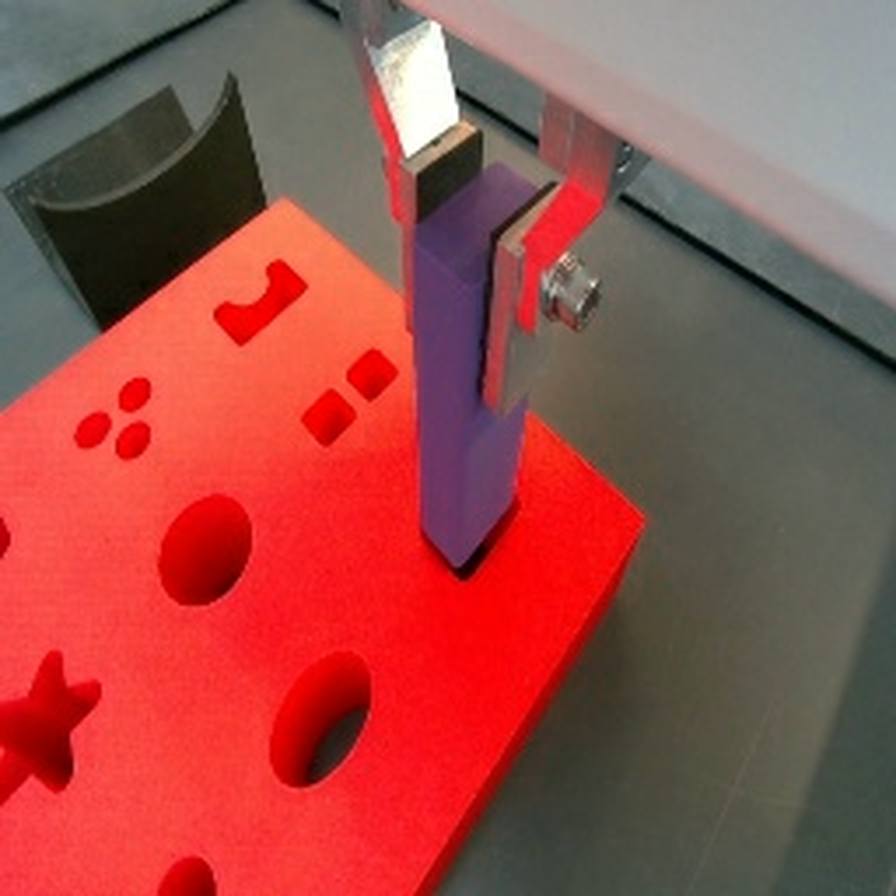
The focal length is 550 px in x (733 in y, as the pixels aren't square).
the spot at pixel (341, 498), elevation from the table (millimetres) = 50
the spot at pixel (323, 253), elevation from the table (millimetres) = 49
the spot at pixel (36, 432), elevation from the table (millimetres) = 50
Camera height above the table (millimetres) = 231
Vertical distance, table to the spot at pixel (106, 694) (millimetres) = 50
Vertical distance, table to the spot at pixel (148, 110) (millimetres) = 34
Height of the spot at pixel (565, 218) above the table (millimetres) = 166
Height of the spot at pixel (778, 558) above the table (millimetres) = 0
